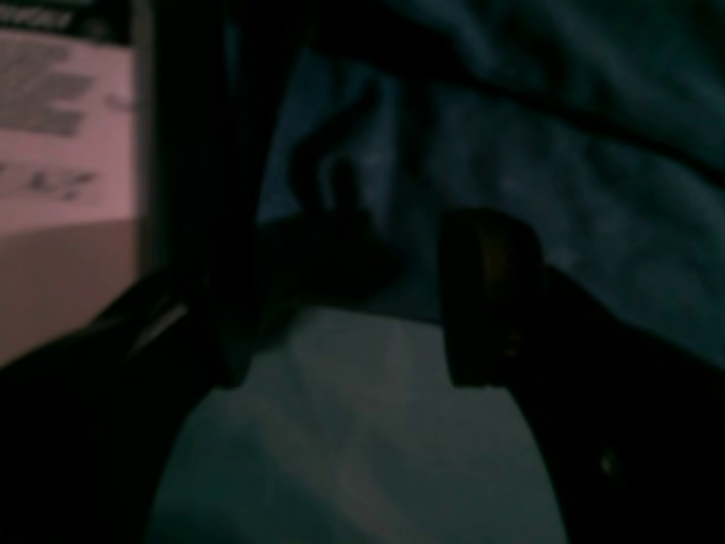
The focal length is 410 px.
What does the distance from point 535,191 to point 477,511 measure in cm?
11.6

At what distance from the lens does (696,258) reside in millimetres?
160

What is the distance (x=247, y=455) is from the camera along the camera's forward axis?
0.414ft

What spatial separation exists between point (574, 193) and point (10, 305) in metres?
0.167

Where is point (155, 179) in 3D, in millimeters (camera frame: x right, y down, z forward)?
(-49, -22, 98)

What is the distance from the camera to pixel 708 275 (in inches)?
6.40

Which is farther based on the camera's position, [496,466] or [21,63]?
[496,466]

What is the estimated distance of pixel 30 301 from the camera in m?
0.093

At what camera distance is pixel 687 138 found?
154 mm

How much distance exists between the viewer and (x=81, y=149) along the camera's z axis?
3.65 inches

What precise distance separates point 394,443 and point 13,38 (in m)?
0.146

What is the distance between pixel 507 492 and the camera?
0.490 ft

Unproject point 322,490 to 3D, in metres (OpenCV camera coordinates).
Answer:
(-0.013, 0.071, 0.133)

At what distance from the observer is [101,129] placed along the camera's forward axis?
94 mm

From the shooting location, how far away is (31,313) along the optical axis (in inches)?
3.70

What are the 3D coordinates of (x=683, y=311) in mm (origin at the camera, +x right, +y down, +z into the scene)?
(128, 16, 161)

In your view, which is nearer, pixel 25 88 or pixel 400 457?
pixel 25 88

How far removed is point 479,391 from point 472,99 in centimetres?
9.8

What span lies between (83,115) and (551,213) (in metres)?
0.138

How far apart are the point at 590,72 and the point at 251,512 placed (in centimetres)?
18.5

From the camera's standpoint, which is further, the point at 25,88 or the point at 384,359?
the point at 384,359
